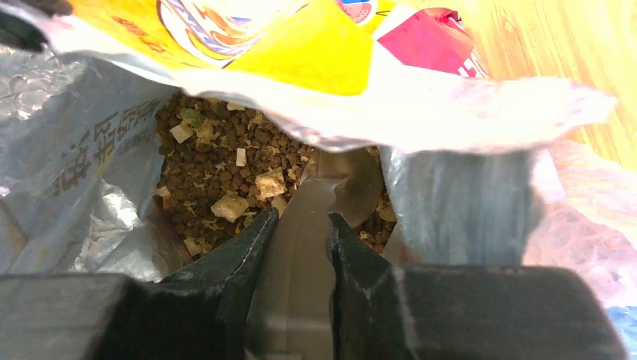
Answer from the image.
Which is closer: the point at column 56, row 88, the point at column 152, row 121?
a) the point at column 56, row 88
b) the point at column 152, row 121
a
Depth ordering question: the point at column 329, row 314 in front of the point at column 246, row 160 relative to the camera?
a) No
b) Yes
b
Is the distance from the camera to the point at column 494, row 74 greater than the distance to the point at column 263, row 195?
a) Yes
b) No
a
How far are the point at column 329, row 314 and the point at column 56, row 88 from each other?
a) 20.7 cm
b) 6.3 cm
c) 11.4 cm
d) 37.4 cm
c
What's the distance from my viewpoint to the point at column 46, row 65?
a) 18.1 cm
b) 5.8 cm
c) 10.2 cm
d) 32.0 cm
c
